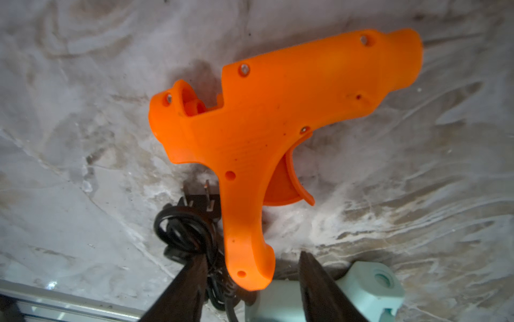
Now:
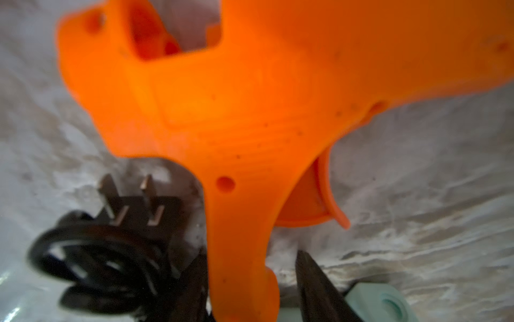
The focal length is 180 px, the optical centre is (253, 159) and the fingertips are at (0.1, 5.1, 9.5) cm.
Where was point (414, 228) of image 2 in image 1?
[388, 211]
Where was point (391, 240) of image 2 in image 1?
[373, 221]
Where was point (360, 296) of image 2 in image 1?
[358, 271]
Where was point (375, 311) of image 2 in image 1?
[370, 283]
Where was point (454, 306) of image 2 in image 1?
[443, 279]
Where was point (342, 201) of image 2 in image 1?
[329, 194]
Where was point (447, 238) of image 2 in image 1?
[418, 218]
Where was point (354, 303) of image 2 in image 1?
[352, 276]
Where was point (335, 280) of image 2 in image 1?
[336, 257]
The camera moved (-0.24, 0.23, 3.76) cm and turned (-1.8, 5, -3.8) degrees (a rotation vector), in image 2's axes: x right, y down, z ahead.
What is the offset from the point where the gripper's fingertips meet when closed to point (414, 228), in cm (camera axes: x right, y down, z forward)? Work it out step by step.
In image 1: (388, 211)
Lens distortion: small
Without the rotation = (388, 211) rotated by (1.8, -5, 3.8) degrees = (361, 210)
Disparity in x = 361 − 414 = -53 px
Pixels from centre = 361 − 253 = 108 px
Depth = (focal length × move right − pixels from centre × move ahead) ÷ disparity = (180 × (-0.24) − 108 × 3.76) ÷ (-53) = (-43.2 − 406.08) ÷ (-53) = -449.28 ÷ (-53) = 8.5 cm
Right of the camera ≈ 7.6 cm
Down from the camera ≈ 3.0 cm
Offset = (right, down, depth) − fingertips = (7.6, 3.0, 8.5) − (0.1, 5.1, 9.5) = (7.5, -2.1, -1.0) cm
Between the fingers? no
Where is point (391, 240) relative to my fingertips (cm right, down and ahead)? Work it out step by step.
In image 1: (373, 221)
Lens distortion: small
Without the rotation = (373, 221) rotated by (1.8, -5, 3.8) degrees = (347, 219)
Disparity in x = 347 − 391 = -44 px
Pixels from centre = 347 − 253 = 94 px
Depth = (focal length × move right − pixels from centre × move ahead) ÷ disparity = (180 × (-0.24) − 94 × 3.76) ÷ (-44) = (-43.2 − 353.44) ÷ (-44) = -396.64 ÷ (-44) = 9.0 cm
Right of the camera ≈ 6.9 cm
Down from the camera ≈ 3.7 cm
Offset = (right, down, depth) − fingertips = (6.9, 3.7, 9.0) − (0.1, 5.1, 9.5) = (6.8, -1.4, -0.5) cm
Between the fingers? no
